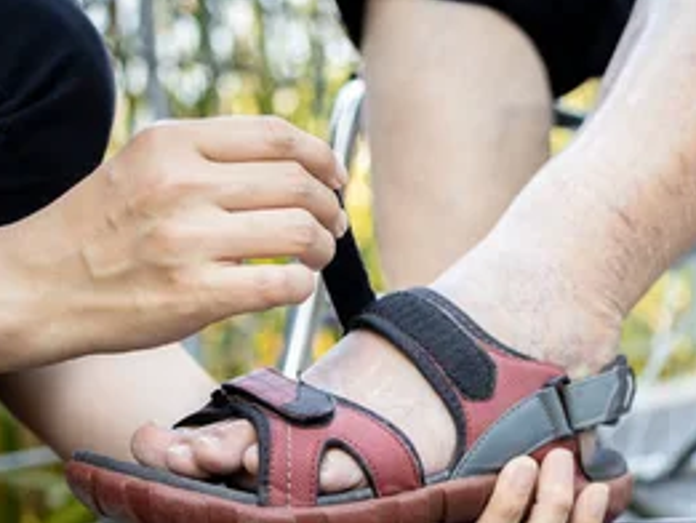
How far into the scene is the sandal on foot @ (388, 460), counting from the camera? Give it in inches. approx. 45.8 inches
